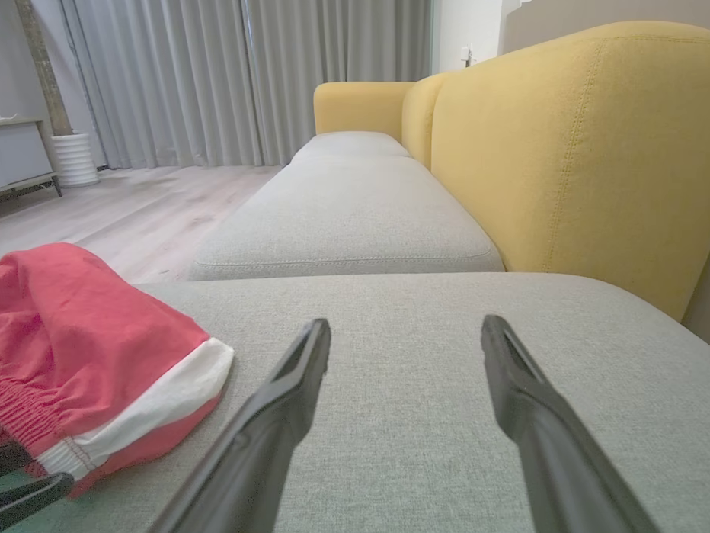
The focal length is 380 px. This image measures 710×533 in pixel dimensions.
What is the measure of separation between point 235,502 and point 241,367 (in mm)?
242

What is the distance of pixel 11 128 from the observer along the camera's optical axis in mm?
2404

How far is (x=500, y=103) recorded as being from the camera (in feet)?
2.440

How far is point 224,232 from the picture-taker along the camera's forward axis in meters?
0.721

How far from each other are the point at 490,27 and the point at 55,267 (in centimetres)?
198.7

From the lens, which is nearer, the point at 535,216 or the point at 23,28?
the point at 535,216

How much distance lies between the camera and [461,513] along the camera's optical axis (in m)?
0.179

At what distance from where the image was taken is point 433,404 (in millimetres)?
246

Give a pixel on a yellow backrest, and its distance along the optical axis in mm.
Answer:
(583, 147), 500 mm

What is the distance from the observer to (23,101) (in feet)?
9.443

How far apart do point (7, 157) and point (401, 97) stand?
7.826 ft

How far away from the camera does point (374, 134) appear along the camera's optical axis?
8.246ft

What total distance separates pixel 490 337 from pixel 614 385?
0.239m

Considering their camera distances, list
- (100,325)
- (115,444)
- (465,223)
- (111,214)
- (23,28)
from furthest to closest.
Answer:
(23,28) → (111,214) → (465,223) → (100,325) → (115,444)

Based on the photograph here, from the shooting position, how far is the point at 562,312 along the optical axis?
0.359 m

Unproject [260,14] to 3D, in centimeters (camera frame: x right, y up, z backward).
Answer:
(-75.6, 205.6, -330.7)

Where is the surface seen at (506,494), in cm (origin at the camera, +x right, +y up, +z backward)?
(8.2, -12.4, -18.6)

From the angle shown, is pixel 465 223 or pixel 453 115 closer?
pixel 465 223
